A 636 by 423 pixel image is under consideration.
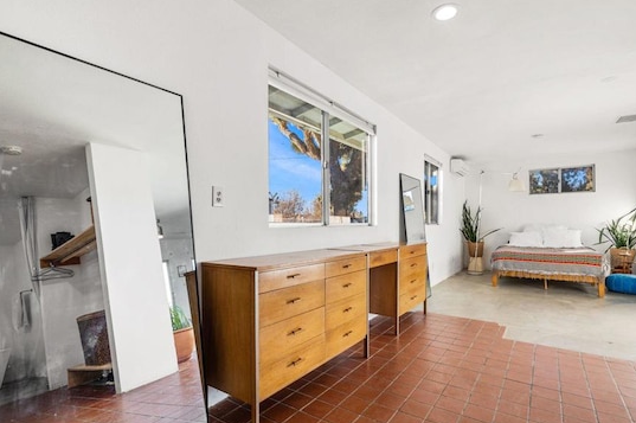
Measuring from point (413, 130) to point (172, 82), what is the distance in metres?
3.87

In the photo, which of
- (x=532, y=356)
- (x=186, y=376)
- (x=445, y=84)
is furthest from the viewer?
(x=445, y=84)

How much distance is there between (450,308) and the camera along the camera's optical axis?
4.11 meters

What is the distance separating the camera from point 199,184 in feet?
6.36

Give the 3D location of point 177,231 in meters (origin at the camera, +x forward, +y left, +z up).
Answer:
(1.73, 0.74, -0.11)

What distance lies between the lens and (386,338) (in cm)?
307

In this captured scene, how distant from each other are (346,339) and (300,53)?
7.61ft

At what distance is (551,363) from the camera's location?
8.03 ft

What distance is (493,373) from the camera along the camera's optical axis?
2.29 meters

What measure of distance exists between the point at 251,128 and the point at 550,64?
2.73m

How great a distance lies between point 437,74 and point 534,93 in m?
1.28

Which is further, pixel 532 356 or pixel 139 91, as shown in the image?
pixel 532 356

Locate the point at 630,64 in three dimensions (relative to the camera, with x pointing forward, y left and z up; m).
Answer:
(2.85, -2.82, 1.32)

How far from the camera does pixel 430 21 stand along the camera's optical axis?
7.62ft

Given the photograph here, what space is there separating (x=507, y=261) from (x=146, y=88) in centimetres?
574

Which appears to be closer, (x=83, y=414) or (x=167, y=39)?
(x=83, y=414)

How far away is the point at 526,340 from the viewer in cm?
294

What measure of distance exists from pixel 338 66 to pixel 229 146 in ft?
4.92

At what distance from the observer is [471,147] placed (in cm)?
606

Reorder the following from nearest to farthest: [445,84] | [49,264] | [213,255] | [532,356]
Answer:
[49,264]
[213,255]
[532,356]
[445,84]

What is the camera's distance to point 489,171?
295 inches

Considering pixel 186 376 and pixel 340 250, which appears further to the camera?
pixel 340 250

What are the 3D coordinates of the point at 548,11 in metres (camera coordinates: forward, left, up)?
(2.17, -1.56, 1.34)
